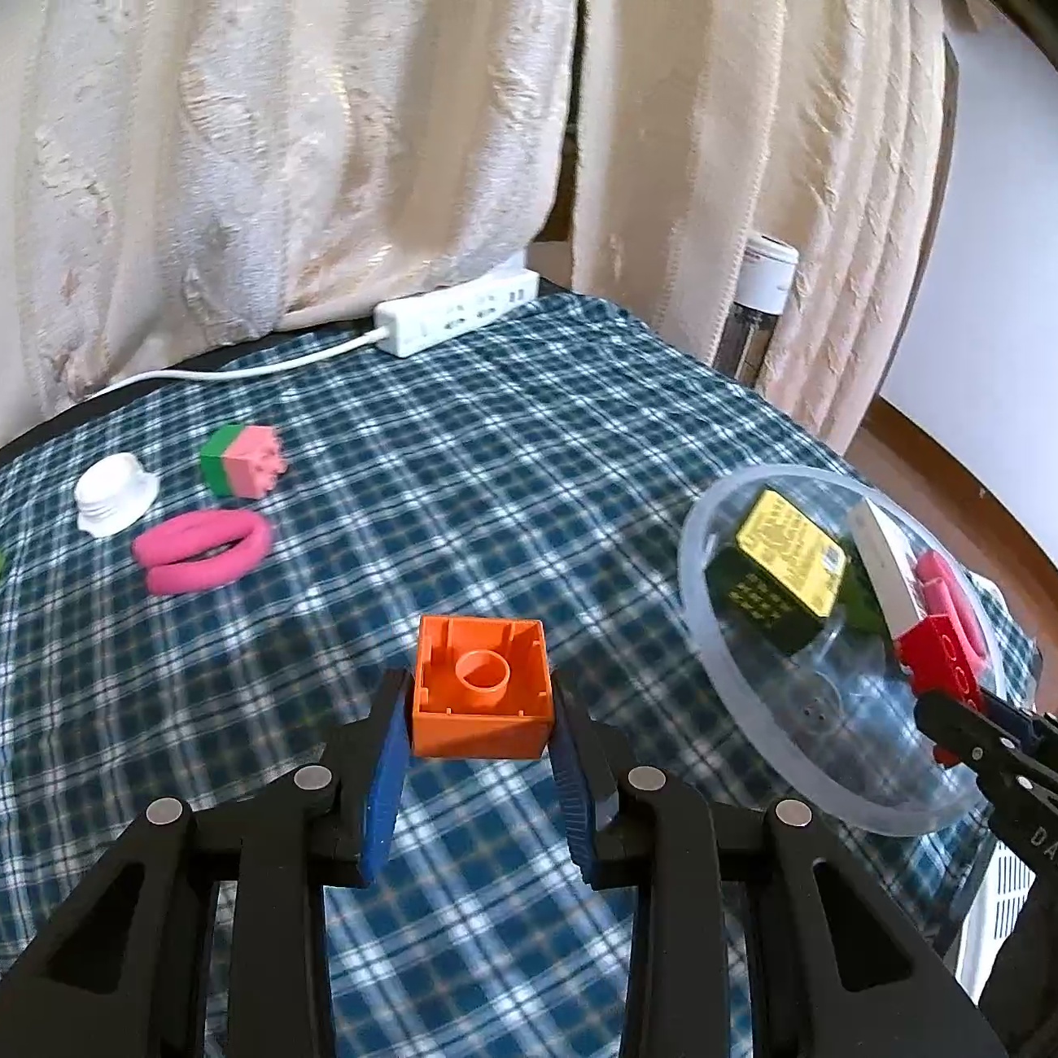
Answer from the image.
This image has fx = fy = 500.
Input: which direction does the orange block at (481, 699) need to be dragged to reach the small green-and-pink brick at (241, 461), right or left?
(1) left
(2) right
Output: 1
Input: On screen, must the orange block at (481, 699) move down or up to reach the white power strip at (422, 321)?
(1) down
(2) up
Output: 2
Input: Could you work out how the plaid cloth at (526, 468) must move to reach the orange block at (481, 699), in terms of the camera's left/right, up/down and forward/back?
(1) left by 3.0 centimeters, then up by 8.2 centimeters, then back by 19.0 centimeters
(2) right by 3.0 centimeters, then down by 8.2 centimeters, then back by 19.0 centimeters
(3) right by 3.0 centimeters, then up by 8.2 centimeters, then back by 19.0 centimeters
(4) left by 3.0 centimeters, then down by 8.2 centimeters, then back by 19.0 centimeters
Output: 4
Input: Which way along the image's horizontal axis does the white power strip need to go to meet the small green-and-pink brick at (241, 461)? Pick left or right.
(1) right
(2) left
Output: 2
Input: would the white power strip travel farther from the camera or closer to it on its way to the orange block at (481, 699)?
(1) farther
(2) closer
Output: 2
